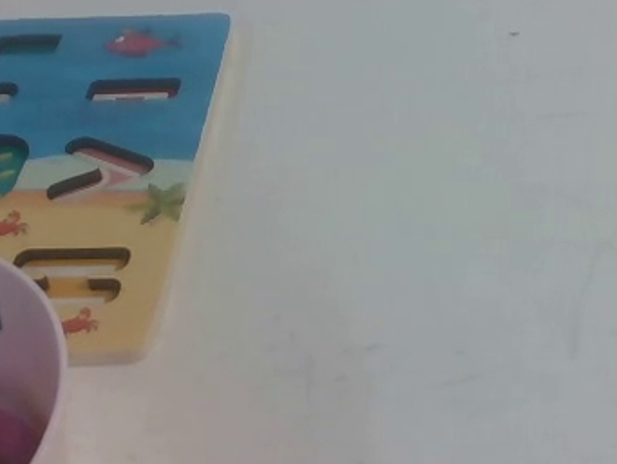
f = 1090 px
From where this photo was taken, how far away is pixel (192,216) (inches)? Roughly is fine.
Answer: Approximately 14 inches.
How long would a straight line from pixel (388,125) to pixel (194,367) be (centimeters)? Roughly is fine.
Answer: Approximately 12 centimeters.
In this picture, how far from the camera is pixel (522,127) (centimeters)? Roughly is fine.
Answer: Approximately 37 centimeters.
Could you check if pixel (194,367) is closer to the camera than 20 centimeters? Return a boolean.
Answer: False
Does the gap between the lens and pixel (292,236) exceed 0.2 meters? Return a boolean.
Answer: True
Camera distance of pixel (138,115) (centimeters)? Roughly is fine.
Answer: Approximately 40 centimeters.
